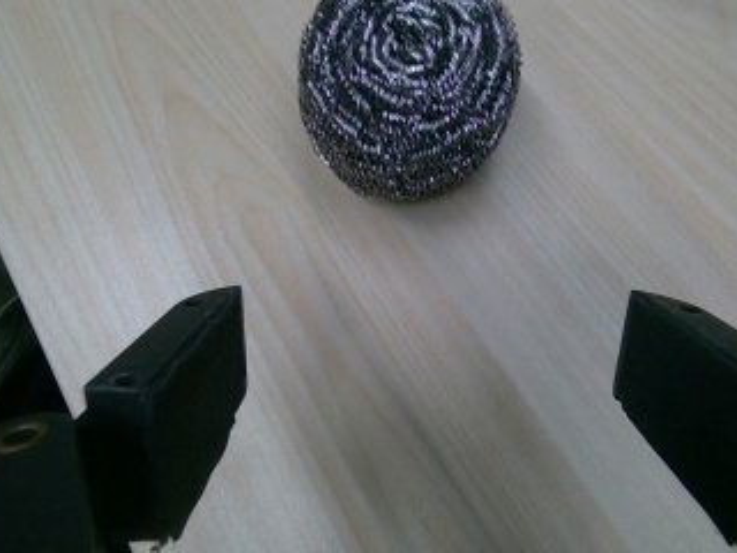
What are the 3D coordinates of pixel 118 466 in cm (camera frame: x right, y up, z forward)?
(-3.2, -2.4, 6.4)

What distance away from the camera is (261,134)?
0.532 feet

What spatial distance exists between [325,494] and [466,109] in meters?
0.104

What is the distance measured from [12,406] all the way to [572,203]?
273 millimetres

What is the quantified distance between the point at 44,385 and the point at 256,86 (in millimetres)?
194

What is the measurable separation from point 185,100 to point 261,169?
1.49 inches

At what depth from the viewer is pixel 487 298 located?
5.61 inches

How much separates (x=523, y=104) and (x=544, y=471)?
11.0 cm

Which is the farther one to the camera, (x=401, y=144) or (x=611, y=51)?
(x=611, y=51)

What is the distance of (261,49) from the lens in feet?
0.563

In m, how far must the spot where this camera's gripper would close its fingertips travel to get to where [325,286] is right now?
0.042

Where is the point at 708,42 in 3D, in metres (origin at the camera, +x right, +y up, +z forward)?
(0.113, 0.078, 0.162)

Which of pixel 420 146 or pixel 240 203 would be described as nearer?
pixel 420 146

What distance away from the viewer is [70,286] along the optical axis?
0.495 ft

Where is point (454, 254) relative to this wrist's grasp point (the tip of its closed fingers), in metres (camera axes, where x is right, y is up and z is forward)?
(0.014, 0.013, 0.035)

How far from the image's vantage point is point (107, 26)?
0.178m

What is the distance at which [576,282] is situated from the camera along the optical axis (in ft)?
0.466

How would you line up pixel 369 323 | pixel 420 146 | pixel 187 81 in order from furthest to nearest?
pixel 187 81 → pixel 369 323 → pixel 420 146

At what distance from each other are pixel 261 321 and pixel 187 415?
2.87 inches

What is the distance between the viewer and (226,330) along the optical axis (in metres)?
0.087

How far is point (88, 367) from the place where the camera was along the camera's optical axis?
0.144 meters

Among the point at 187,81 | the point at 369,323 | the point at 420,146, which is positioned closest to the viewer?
the point at 420,146

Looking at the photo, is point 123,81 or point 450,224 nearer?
point 450,224

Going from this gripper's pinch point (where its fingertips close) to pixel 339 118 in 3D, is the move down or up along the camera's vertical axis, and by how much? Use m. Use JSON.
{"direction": "up", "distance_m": 0.046}

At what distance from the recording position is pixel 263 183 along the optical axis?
15.7cm

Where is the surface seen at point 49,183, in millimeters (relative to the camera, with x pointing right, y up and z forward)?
(-102, 30, 161)

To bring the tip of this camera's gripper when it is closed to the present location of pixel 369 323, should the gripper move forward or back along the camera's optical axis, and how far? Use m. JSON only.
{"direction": "forward", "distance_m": 0.031}
